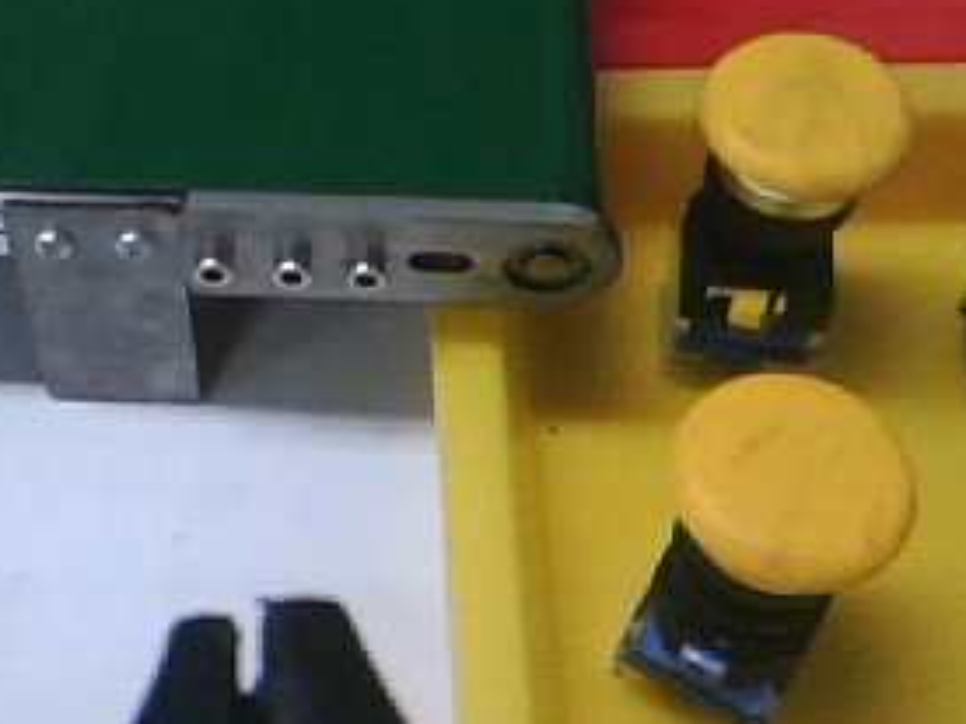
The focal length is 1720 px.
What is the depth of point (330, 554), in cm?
35.3
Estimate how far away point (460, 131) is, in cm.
32.3
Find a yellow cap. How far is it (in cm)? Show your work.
Position in the image: (796, 487)
Opposite edges: (673, 484), (911, 484)
Apparent size = 911 - 673 = 238 px
Actual size ~ 3.6 cm
Depth = focal length * actual size / apparent size = 1720 * 3.6 / 238 = 26.0 cm
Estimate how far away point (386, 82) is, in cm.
33.1
